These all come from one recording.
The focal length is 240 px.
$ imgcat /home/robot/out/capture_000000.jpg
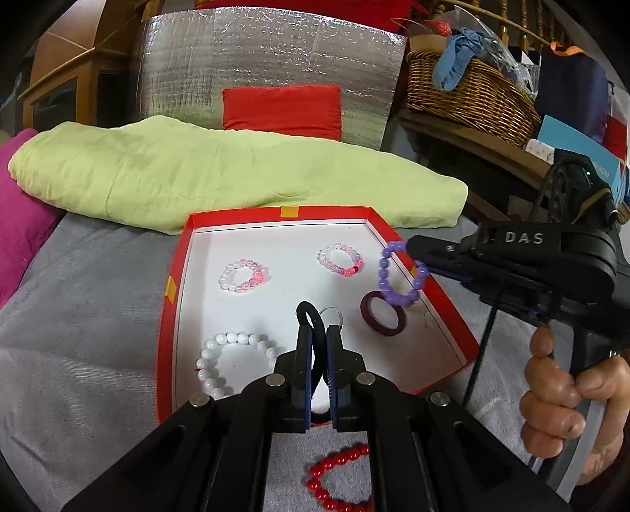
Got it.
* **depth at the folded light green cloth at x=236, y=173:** 12.4 in.
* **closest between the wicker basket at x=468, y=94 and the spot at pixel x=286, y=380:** The spot at pixel x=286, y=380.
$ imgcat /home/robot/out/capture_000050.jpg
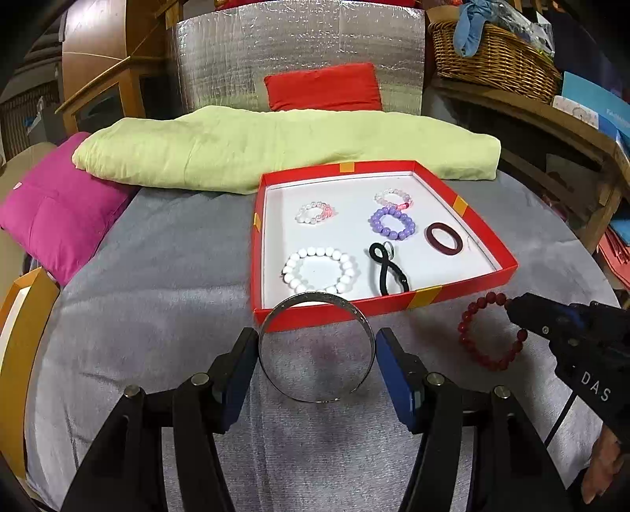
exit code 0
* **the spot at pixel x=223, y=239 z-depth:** 11.4 in.
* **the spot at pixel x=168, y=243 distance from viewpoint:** 11.5 in.
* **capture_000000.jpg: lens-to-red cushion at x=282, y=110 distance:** 26.2 in.
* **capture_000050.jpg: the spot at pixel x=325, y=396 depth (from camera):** 6.0 in.
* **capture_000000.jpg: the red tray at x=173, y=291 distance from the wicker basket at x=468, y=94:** 30.6 in.
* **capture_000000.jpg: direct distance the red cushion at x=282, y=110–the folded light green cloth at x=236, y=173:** 20.6 in.
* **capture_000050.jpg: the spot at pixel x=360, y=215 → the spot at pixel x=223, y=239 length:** 6.9 in.
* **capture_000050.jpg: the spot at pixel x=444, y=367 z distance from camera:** 6.1 in.
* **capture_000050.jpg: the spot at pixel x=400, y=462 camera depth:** 4.4 in.
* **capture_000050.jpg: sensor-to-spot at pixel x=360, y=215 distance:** 11.7 in.
